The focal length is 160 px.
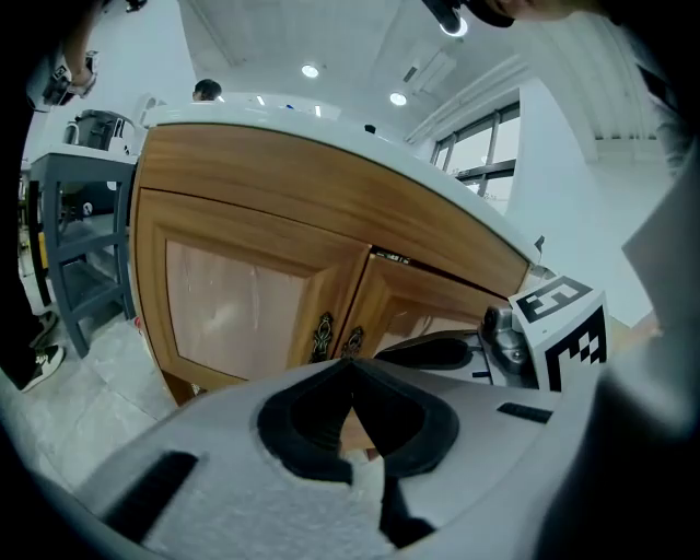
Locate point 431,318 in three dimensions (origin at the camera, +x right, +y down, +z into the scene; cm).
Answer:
(10.6, 5.5, 19.6)

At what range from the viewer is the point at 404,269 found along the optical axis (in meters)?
0.165

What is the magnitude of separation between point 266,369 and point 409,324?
0.634 ft

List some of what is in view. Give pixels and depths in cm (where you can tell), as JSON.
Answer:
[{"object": "grey metal rack", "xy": [78, 252]}, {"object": "wooden cabinet", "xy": [253, 295], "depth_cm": 15.5}]

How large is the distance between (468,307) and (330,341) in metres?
0.192

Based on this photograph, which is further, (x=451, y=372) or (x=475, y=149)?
(x=475, y=149)

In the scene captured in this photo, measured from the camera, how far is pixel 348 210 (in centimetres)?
14.0

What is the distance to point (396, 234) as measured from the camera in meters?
0.153

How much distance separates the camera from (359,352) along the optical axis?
0.190m

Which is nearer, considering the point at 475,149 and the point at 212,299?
the point at 212,299

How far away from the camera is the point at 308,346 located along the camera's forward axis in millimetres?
176

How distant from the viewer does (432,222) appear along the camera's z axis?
0.153 m

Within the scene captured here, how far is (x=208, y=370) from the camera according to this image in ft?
0.587

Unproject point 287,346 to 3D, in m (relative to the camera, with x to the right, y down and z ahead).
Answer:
(-0.073, 0.081, 0.177)

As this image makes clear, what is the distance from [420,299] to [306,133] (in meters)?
0.203

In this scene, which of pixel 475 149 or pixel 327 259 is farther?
pixel 475 149

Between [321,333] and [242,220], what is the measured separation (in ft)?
0.449

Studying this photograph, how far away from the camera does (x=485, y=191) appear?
8.594ft
